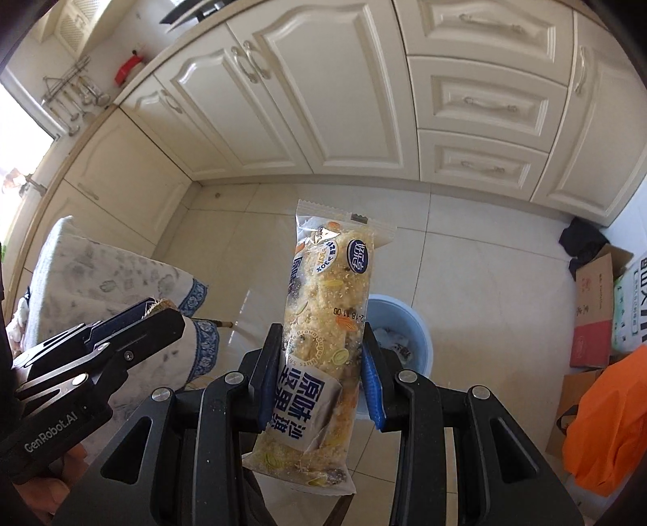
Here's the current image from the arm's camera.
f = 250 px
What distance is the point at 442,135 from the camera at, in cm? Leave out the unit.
52.4
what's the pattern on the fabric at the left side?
grey floral print with blue border
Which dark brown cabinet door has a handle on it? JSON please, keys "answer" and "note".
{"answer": null, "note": "The cabinet doors are cream/off-white, not dark brown; several of them have handles."}
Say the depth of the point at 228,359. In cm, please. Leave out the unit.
77.6
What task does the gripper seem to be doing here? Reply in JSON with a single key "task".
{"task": "holding a clear plastic food package in a kitchen, possibly moving it or throwing it away"}
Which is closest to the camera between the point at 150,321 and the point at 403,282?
point at 150,321
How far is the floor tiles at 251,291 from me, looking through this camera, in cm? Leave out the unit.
85.0
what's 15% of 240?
15% of 240 is 36.
